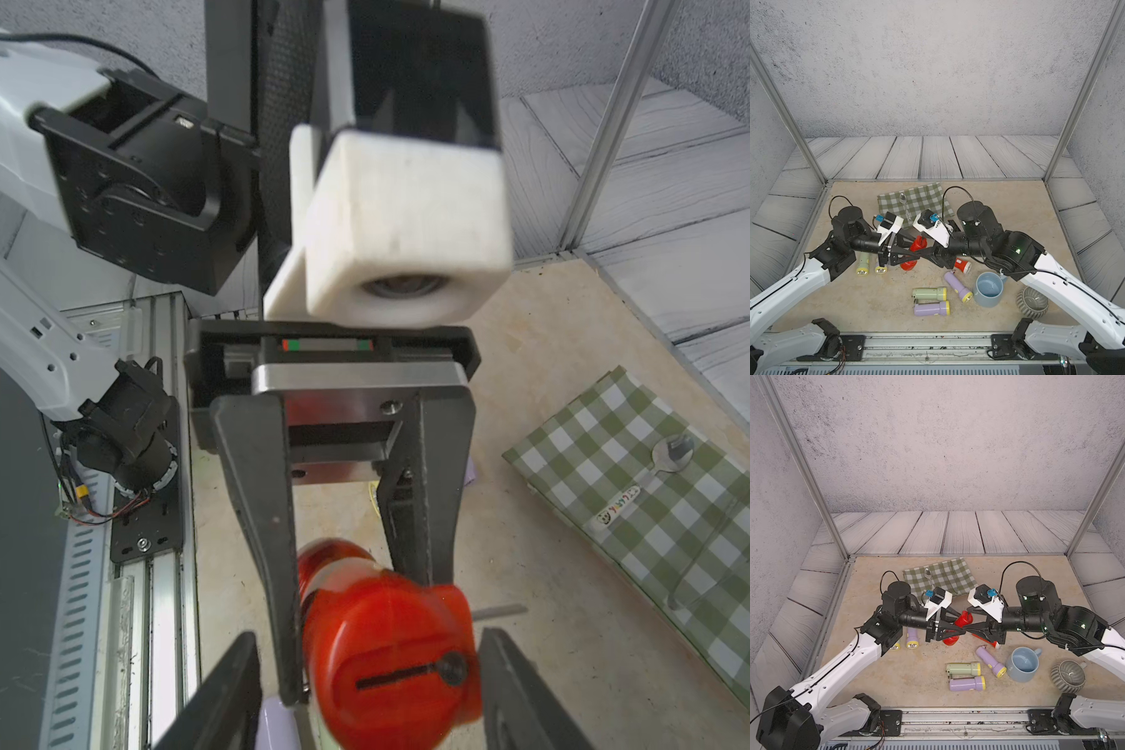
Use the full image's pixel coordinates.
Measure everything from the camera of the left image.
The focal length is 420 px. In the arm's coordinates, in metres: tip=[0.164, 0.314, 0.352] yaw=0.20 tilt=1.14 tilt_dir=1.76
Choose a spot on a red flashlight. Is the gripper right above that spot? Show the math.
Red flashlight: pixel (390, 679)
Spot straight below the gripper: (377, 639)
Error right in the picture ≈ 0.004 m
Error up in the picture ≈ -0.007 m
Picture right, in the arm's axes = (cos(yaw), sin(yaw)) = (cos(0.20), sin(0.20)) = (0.980, 0.199)
Picture up, in the arm's axes = (-sin(yaw), cos(yaw)) = (-0.199, 0.980)
Move = error right × picture right + error up × picture up = 0.004 × (0.980, 0.199) + (-0.007) × (-0.199, 0.980) = (0.005, -0.006) m
Target = tip + move = (0.164, 0.314) + (0.005, -0.006) = (0.169, 0.308) m
Distance to move = √(0.005² + (-0.006)²) = 0.008 m
Lined up (within 0.02 m)? 0.008 < 0.02, so yes
